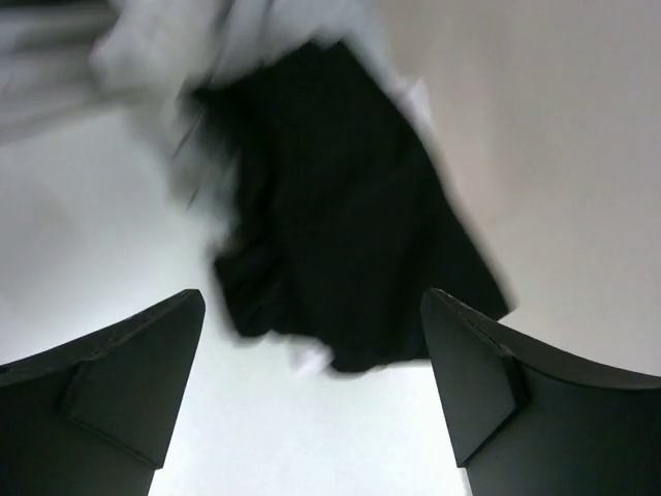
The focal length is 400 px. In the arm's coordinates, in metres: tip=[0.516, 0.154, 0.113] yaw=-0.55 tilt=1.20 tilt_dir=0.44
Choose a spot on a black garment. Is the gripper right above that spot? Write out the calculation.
Black garment: at (349, 229)
Going straight down, the gripper lands at: (169, 289)
Gap right in the picture ≈ 0.091 m
Gap up in the picture ≈ 0.033 m
Picture right, in the arm's axes = (cos(yaw), sin(yaw)) = (cos(-0.55), sin(-0.55)) = (0.853, -0.523)
Picture up, in the arm's axes = (-sin(yaw), cos(yaw)) = (0.523, 0.853)
Move = gap right * picture right + gap up * picture up = 0.091 * (0.853, -0.523) + 0.033 * (0.523, 0.853) = (0.095, -0.019) m
Goal = tip + move = (0.516, 0.154) + (0.095, -0.019) = (0.611, 0.135) m
Distance to move = sqrt(0.095^2 + (-0.019)^2) = 0.097 m
Lined up (within 0.02 m)? 0.097 >= 0.02, so no
